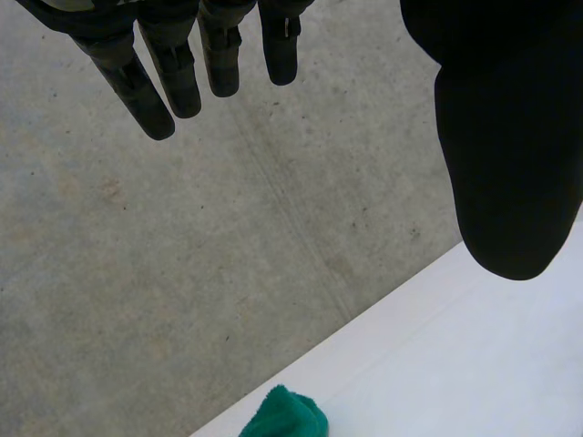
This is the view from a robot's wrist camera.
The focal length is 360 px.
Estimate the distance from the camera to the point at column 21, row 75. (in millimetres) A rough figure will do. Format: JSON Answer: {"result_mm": 553}
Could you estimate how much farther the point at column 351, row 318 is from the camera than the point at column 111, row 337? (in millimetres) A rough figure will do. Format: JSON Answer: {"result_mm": 113}
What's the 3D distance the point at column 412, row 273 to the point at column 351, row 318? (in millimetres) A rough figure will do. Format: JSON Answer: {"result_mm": 158}
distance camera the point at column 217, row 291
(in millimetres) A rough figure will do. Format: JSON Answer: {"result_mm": 607}
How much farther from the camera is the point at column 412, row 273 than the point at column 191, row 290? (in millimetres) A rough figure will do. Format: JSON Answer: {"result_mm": 122}
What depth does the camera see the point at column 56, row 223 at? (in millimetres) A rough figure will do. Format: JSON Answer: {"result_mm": 551}
